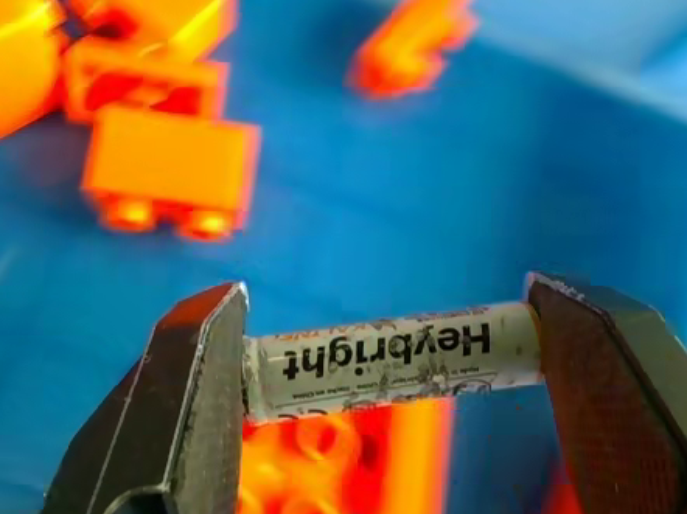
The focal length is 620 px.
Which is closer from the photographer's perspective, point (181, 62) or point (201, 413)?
point (201, 413)

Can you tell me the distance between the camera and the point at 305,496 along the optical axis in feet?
0.382

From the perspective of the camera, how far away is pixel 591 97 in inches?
6.53

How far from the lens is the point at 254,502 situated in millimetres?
114

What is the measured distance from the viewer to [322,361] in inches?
3.90

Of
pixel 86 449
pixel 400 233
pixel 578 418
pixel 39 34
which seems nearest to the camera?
pixel 86 449

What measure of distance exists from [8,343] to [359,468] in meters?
0.078

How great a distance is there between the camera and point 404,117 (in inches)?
6.19

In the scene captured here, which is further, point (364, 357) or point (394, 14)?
point (394, 14)

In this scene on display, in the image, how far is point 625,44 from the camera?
15.1 centimetres

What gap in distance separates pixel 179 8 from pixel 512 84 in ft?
0.285

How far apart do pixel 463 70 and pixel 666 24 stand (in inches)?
1.88

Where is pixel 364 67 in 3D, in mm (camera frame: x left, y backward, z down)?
(-5, -152, -47)

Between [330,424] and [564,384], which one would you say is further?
[330,424]

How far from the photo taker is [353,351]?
99 millimetres

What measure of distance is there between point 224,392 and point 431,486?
0.184 feet

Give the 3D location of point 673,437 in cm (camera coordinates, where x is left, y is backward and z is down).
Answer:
(-3.3, -6.2, 1.8)

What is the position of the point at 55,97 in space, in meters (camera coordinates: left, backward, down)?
(0.065, -0.136, -0.036)

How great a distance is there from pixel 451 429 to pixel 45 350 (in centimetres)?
8.8

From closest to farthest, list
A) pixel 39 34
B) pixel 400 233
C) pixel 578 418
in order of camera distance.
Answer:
pixel 578 418 < pixel 39 34 < pixel 400 233

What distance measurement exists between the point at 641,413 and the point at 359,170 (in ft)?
0.319

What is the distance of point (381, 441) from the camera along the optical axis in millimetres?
121

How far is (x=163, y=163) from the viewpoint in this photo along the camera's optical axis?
0.415 feet
